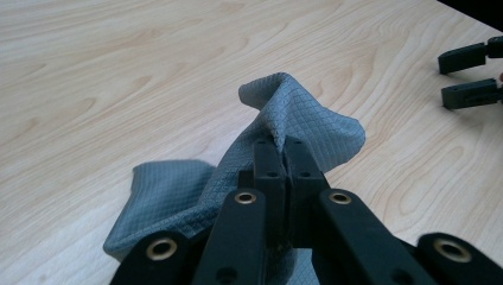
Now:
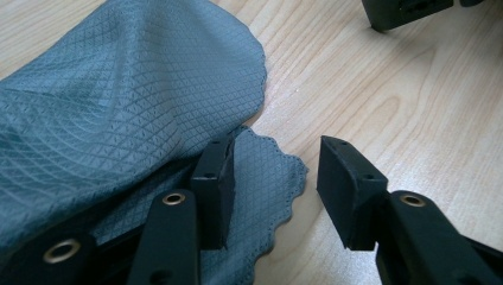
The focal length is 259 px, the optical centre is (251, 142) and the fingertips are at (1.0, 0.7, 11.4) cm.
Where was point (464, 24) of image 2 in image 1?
[500, 113]
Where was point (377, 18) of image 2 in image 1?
[449, 102]
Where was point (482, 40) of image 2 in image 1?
out of view
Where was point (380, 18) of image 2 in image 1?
[451, 102]
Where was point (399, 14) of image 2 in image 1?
[464, 102]
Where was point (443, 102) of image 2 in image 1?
[489, 154]
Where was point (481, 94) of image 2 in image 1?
out of view
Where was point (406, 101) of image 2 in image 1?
[467, 150]
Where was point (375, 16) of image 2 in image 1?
[448, 100]
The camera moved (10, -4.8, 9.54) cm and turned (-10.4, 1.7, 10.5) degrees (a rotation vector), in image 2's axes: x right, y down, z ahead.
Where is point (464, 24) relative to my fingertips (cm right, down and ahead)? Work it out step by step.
Same point in image 1: (500, 113)
Lens distortion: small, but the parallax is too slight for a reliable depth
Depth by eye ≈ 16.3 cm
Right of the camera ≈ 13.6 cm
Down from the camera ≈ -7.6 cm
Offset = (right, down, depth) − fingertips = (13.6, -7.6, 16.3) − (1.0, 0.7, 11.4) = (12.6, -8.3, 4.9) cm
Between the fingers? no
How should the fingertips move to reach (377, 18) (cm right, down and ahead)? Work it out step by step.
Same point in image 1: (449, 102)
Lens distortion: small
Without the rotation = (449, 102) rotated by (10.4, -1.7, -10.5) degrees = (433, 17)
Parallax in x = 433 − 377 = 56 px
Pixels from centre = 433 − 251 = 182 px
Depth = (focal length × move right − pixels from centre × move ahead) / parallax = (259 × 10 − 182 × 9.54) / 56 = (2590 − 1736.28) / 56 = 853.72 / 56 = 15.2 cm
Right of the camera ≈ 7.5 cm
Down from the camera ≈ -7.4 cm
Offset = (right, down, depth) − fingertips = (7.5, -7.4, 15.2) − (1.0, 0.7, 11.4) = (6.5, -8.1, 3.8) cm
Between the fingers? no
